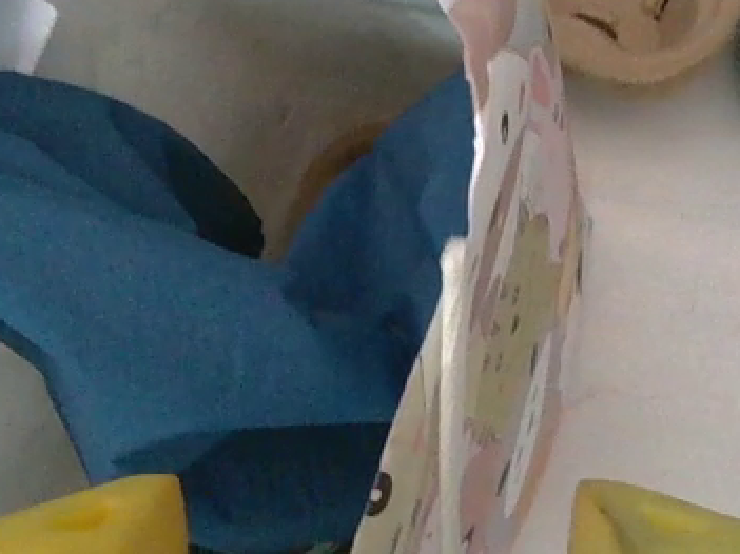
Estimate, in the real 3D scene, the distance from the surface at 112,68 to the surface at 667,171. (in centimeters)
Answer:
24.3 centimeters
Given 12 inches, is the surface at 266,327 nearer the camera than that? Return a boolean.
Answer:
true
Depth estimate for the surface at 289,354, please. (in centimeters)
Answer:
14.9 centimeters
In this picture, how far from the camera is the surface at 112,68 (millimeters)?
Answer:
222 millimeters
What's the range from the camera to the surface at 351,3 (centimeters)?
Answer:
20.7 centimeters
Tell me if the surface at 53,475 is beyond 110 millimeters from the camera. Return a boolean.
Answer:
true
